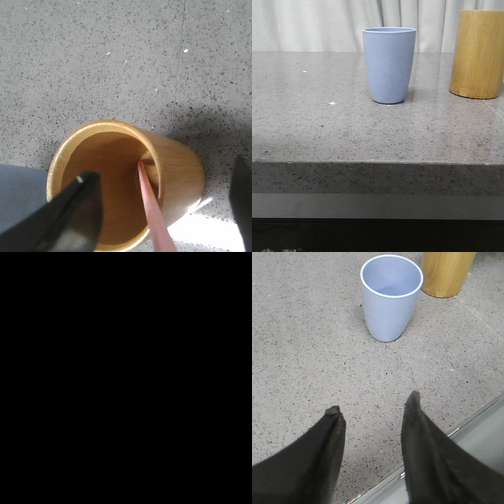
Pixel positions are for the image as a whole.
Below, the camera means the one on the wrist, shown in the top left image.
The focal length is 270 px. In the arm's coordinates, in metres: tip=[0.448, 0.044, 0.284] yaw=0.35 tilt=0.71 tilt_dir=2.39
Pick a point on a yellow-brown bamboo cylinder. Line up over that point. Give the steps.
Yellow-brown bamboo cylinder: at (174, 169)
Going straight down, the gripper lands at: (225, 185)
Offset right in the image ≈ -0.014 m
Offset up in the image ≈ 0.011 m
Image right, in the arm's axes = (cos(yaw), sin(yaw)) = (cos(0.35), sin(0.35)) = (0.939, 0.343)
Image up, in the arm's axes = (-sin(yaw), cos(yaw)) = (-0.343, 0.939)
Move = offset right × image right + offset up × image up = -0.014 × (0.939, 0.343) + 0.011 × (-0.343, 0.939) = (-0.017, 0.006) m
Goal = tip + move = (0.448, 0.044) + (-0.017, 0.006) = (0.431, 0.050) m
Length of the move = √((-0.017)² + 0.006²) = 0.018 m
Lined up to begin with (within 0.02 m)? 0.018 < 0.02, so yes
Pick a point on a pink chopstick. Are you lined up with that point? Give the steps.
Pink chopstick: at (150, 205)
Going straight down, the gripper lands at: (225, 185)
Offset right in the image ≈ -0.016 m
Offset up in the image ≈ -0.009 m
Image right, in the arm's axes = (cos(yaw), sin(yaw)) = (cos(0.35), sin(0.35)) = (0.939, 0.343)
Image up, in the arm's axes = (-sin(yaw), cos(yaw)) = (-0.343, 0.939)
Move = offset right × image right + offset up × image up = -0.016 × (0.939, 0.343) + (-0.009) × (-0.343, 0.939) = (-0.012, -0.014) m
Goal = tip + move = (0.448, 0.044) + (-0.012, -0.014) = (0.436, 0.030) m
Length of the move = √((-0.012)² + (-0.014)²) = 0.018 m
Lined up (within 0.02 m)? 0.018 < 0.02, so yes
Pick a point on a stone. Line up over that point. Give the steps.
Stone: at (180, 70)
Going straight down, the gripper lands at: (225, 185)
Offset right in the image ≈ -0.038 m
Offset up in the image ≈ 0.126 m
Image right, in the arm's axes = (cos(yaw), sin(yaw)) = (cos(0.35), sin(0.35)) = (0.939, 0.343)
Image up, in the arm's axes = (-sin(yaw), cos(yaw)) = (-0.343, 0.939)
Move = offset right × image right + offset up × image up = -0.038 × (0.939, 0.343) + 0.126 × (-0.343, 0.939) = (-0.079, 0.105) m
Goal = tip + move = (0.448, 0.044) + (-0.079, 0.105) = (0.369, 0.149) m
Length of the move = √((-0.079)² + 0.105²) = 0.131 m
Lined up to begin with (within 0.02 m)? 0.131 ≥ 0.02, so no
